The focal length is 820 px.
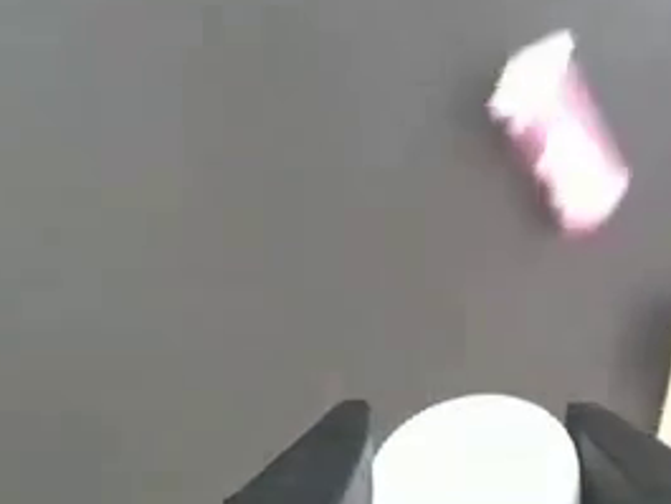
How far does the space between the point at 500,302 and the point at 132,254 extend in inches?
5.22

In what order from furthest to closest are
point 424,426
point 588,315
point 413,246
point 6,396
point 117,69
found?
point 588,315, point 413,246, point 117,69, point 6,396, point 424,426

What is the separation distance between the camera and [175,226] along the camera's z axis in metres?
0.245

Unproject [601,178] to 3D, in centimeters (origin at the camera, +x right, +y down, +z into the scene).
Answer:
(10.1, -2.8, 30.8)

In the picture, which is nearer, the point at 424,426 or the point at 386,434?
the point at 424,426

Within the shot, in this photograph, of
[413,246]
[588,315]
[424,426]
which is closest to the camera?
[424,426]

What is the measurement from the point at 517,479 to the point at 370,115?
0.210 m

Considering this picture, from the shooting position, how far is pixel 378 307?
27.2 cm

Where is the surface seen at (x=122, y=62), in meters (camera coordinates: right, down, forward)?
(-0.061, -0.055, 0.247)

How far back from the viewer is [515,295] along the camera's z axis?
0.301 m

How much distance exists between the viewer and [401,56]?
0.964 ft

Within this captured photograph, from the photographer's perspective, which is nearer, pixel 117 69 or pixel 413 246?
pixel 117 69

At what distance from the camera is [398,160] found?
28.6 cm

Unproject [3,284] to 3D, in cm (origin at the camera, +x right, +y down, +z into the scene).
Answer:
(-8.6, 0.9, 22.1)

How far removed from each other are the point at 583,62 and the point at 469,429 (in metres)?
0.276

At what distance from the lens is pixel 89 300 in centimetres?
23.0

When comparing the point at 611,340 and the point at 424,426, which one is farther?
the point at 611,340

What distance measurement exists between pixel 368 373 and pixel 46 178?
11.3cm

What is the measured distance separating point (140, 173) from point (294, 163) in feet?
0.164

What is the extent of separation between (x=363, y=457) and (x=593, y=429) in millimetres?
27

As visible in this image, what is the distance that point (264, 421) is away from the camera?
24.8cm

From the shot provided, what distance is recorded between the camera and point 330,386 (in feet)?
0.852

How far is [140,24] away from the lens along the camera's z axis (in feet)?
0.824
